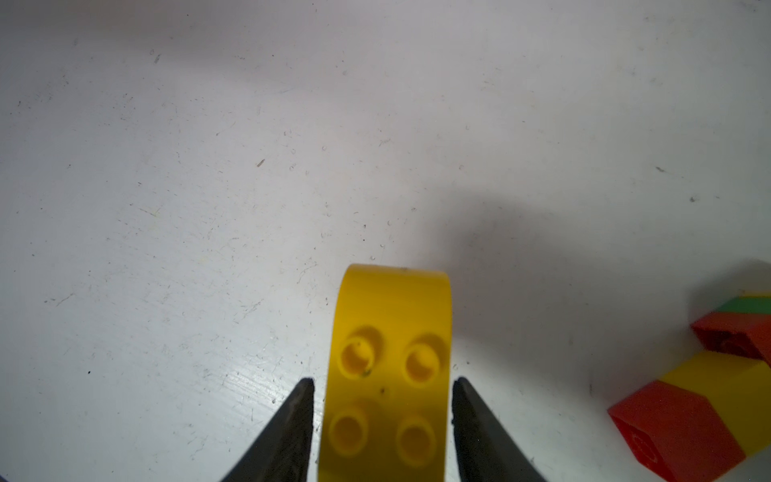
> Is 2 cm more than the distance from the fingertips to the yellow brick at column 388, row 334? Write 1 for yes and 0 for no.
0
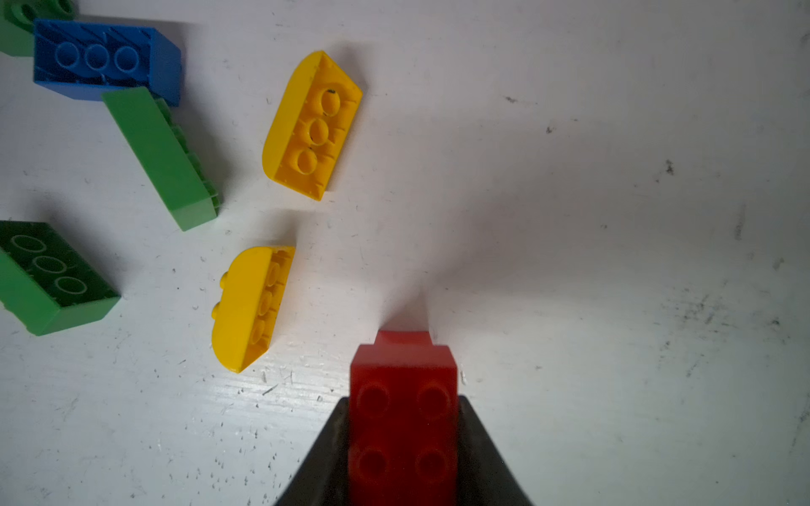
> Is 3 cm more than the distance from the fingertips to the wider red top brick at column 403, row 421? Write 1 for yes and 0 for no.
1
